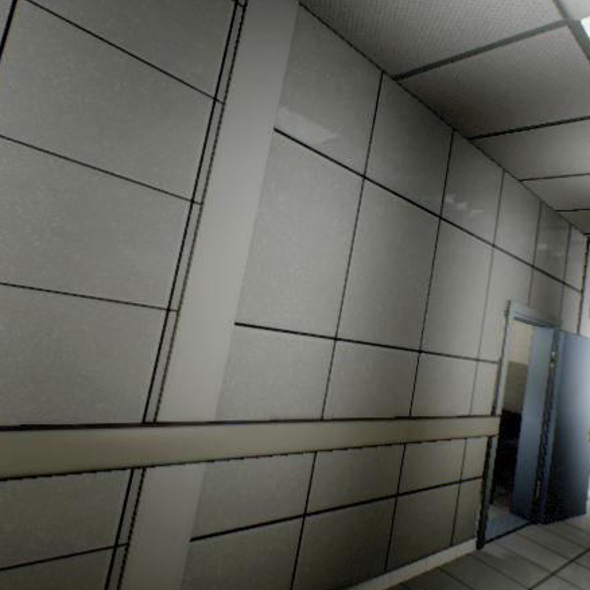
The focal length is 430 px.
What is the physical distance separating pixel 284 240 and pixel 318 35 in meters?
1.15

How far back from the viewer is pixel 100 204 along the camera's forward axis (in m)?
1.60

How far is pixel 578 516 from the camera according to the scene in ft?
18.2

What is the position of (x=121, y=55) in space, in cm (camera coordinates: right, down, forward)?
(-69, -95, 158)

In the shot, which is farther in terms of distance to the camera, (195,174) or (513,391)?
(513,391)

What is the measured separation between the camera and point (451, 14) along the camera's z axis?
2048 mm

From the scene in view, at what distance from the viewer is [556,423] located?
499cm

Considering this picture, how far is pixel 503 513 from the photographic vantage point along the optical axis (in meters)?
5.07

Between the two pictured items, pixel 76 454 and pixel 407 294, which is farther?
pixel 407 294

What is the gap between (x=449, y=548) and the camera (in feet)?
12.3

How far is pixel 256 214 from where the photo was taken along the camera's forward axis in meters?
2.12

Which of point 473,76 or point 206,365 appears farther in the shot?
point 473,76

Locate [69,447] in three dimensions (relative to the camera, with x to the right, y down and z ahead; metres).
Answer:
(-0.84, 0.56, 1.60)

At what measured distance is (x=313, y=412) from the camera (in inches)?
100

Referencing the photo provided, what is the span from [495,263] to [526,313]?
2.64 ft

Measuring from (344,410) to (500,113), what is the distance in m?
2.23

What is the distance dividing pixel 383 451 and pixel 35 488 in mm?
2140

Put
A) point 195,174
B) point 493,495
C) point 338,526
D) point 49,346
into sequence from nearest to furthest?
1. point 49,346
2. point 195,174
3. point 338,526
4. point 493,495

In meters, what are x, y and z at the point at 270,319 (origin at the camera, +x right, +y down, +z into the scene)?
(-0.14, 0.12, 2.25)

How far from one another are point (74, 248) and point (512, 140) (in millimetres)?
3178

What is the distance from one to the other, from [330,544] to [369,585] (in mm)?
551

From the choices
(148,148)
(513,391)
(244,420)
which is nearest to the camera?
(148,148)

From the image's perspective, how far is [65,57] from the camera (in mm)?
1446
